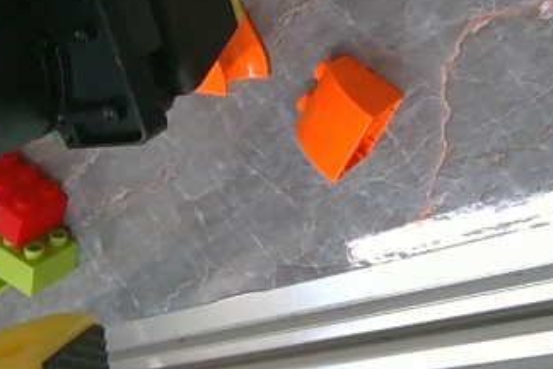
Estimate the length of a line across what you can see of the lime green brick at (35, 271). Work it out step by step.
Actual size ≈ 2.6 cm
Edges: (31, 243), (38, 292)
Size in the image = √((38 - 31)² + (292 - 243)²) = 49 px
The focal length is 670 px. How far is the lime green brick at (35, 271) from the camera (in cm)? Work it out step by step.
Depth = focal length · actual size / size in the image = 670 · 2.6 / 49 = 35.6 cm
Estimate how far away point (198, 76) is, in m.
0.215
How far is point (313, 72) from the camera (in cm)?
27.4
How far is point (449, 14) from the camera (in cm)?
24.4
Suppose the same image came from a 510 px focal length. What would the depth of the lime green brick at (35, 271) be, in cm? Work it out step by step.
Depth = focal length · actual size / size in the image = 510 · 2.6 / 49 = 27.1 cm
